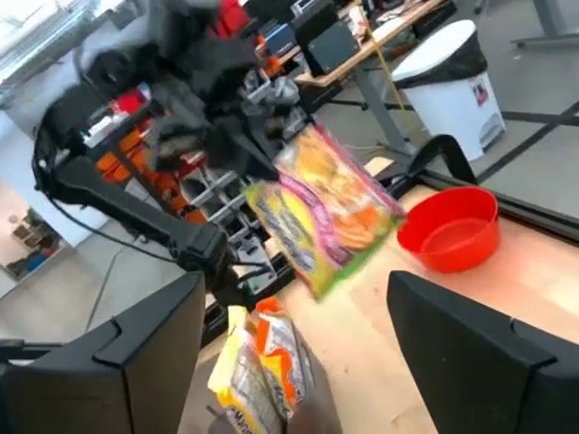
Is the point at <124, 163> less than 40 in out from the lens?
Nope.
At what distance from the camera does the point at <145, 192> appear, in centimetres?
253.9 cm or so.
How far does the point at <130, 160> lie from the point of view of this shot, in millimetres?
Somewhere near 2444 mm.
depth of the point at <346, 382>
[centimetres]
Roughly 43.9 cm.
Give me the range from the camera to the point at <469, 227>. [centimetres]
I'd say 51.5 cm.
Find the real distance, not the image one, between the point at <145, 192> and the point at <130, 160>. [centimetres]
About 22.7 cm.
